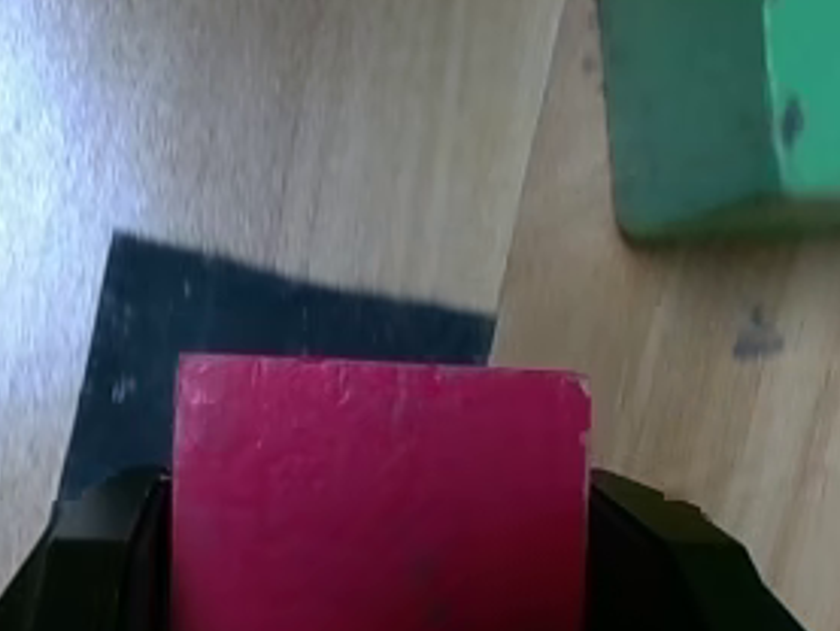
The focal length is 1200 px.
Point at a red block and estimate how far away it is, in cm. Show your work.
Pixel: (380, 520)
Edge pixels: (175, 566), (584, 581)
Size in pixels = sqrt((584 - 175)^2 + (581 - 566)^2) = 409 px
Physical size: about 3.9 cm
Depth = focal length * physical size / size in pixels = 1200 * 3.9 / 409 = 11.4 cm
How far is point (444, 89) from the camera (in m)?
0.150
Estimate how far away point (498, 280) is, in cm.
15.1
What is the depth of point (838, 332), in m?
0.157
